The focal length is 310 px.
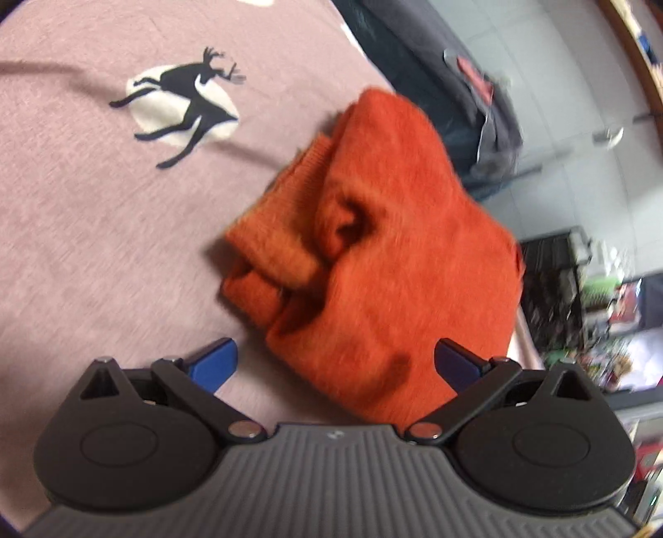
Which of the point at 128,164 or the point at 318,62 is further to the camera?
the point at 318,62

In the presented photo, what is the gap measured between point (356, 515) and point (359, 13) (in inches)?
35.37

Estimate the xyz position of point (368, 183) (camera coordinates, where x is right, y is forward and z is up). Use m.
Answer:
(0.020, 0.179, 0.052)

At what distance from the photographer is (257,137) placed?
17.7 cm

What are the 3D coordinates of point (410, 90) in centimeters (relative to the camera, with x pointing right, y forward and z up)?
(18.4, 64.2, 43.7)

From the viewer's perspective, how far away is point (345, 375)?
148 millimetres

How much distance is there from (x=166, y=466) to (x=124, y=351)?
0.085 metres

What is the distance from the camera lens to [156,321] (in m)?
0.120

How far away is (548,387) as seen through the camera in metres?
0.069

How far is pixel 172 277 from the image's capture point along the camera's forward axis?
0.425ft

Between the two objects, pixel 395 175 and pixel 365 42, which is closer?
pixel 395 175

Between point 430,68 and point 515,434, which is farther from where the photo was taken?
point 430,68

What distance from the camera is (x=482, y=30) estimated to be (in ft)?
2.980

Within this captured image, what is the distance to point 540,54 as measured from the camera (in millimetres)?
829

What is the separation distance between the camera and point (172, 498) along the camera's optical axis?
36mm

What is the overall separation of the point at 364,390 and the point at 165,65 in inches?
8.64

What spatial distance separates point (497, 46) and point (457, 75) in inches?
29.79
